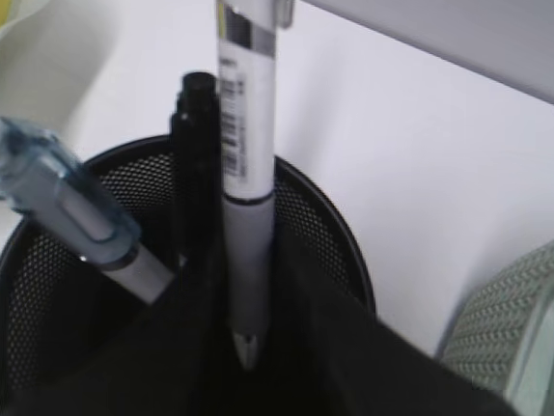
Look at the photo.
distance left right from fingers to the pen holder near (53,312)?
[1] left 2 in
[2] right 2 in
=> 1
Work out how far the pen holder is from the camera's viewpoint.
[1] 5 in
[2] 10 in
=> 1
